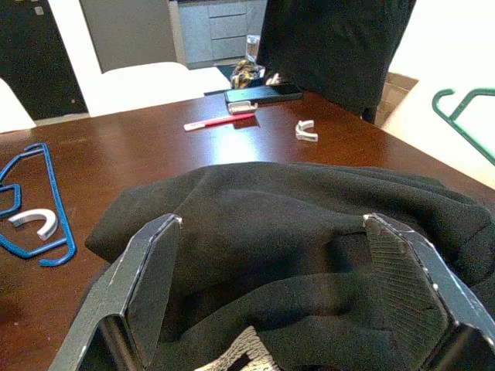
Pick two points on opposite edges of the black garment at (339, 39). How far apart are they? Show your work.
Actual size: about 30.0 cm
Edge pixels: (265, 13), (392, 59)
Size in pixels = sqrt((392 - 265)^2 + (59 - 13)^2) = 135 px
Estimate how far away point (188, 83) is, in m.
0.82
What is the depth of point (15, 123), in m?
0.79
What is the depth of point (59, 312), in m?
0.27
